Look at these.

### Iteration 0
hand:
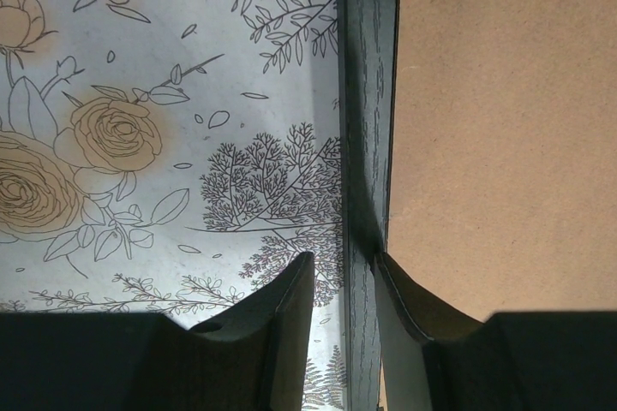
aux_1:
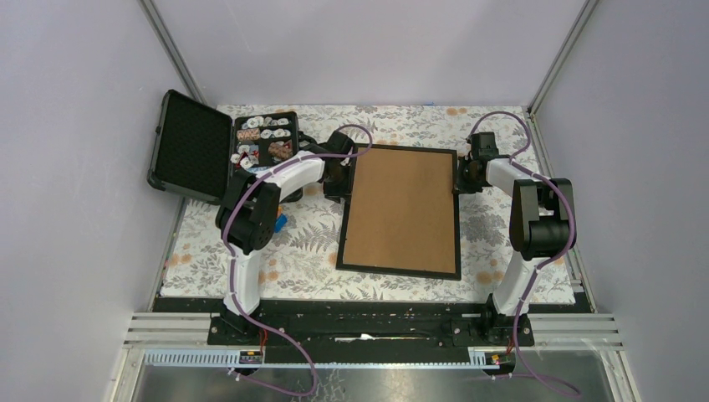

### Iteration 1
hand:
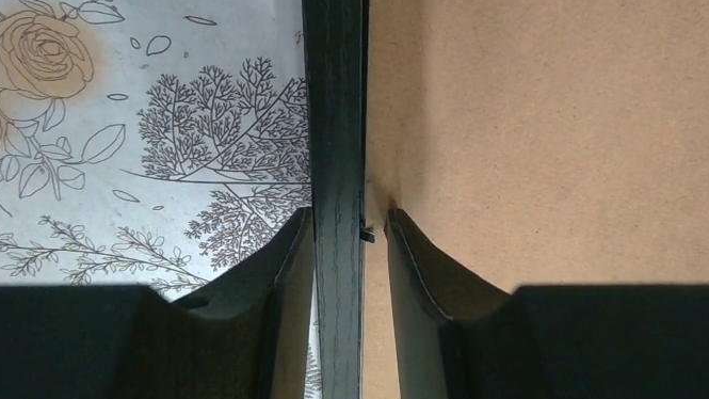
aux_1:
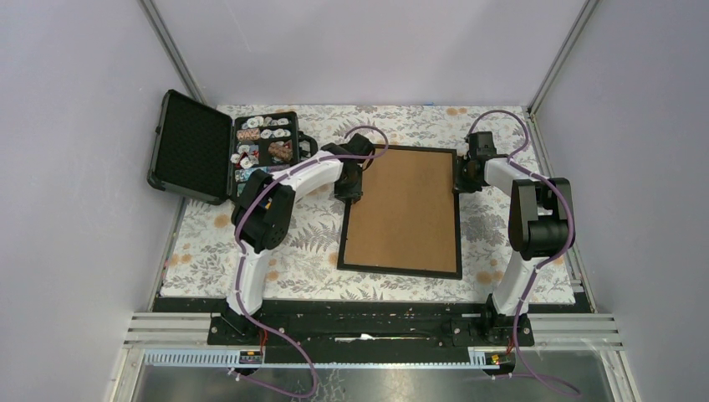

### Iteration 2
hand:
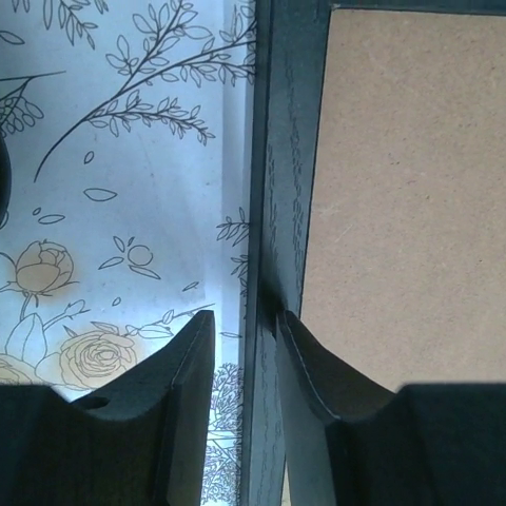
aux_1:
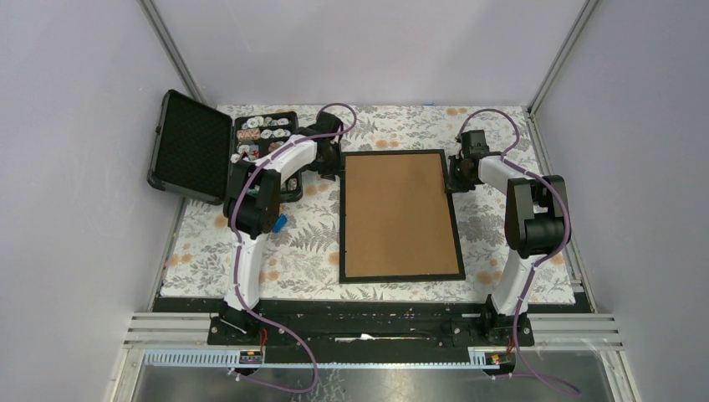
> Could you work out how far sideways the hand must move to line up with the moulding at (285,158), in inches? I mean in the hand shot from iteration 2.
Relative to the jaws, the side-to-side position of the moulding at (285,158) is 0.5 inches to the right.
